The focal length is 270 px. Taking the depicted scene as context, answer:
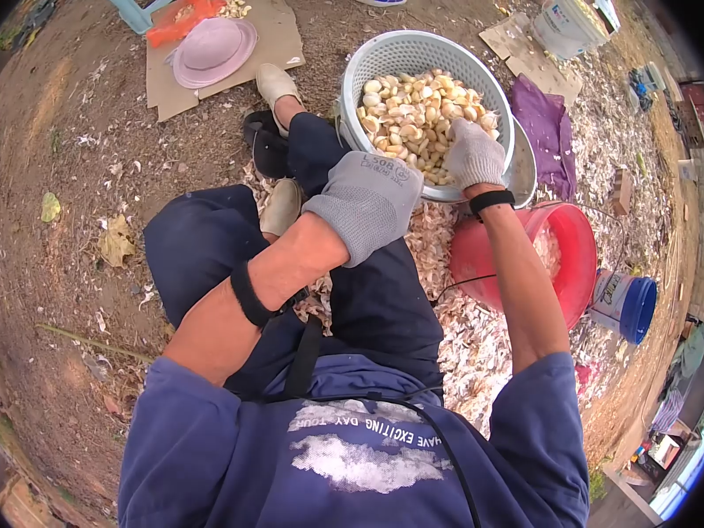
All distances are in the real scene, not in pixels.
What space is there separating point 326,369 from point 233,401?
0.154m

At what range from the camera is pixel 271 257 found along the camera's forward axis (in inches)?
9.55

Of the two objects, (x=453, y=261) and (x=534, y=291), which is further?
(x=453, y=261)

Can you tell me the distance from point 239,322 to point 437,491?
0.788 feet

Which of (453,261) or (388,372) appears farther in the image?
(453,261)

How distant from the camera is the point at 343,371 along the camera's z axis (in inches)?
14.66

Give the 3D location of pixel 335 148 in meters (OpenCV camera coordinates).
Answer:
(-0.029, -0.213, 0.470)

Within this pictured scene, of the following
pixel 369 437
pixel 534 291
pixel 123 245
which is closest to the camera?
pixel 369 437

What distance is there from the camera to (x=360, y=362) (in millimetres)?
394

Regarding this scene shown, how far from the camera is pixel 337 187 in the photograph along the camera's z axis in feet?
0.813

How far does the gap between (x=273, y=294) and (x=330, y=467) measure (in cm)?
16.3

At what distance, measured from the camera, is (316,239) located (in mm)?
232

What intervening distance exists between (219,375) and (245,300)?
92mm

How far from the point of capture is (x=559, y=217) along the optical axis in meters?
0.564

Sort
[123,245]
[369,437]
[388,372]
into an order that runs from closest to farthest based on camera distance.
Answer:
1. [369,437]
2. [388,372]
3. [123,245]

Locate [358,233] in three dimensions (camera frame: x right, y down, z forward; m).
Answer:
(0.006, -0.026, 0.234)

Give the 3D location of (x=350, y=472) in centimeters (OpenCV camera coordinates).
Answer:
(0.2, 18.6, 19.0)

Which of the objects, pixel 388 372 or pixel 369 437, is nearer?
pixel 369 437

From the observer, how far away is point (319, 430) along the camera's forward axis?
21.8cm

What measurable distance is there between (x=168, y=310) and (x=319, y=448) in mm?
229

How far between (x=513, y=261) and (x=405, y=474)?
279 millimetres

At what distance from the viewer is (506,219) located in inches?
12.76

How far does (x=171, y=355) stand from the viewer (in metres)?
0.224
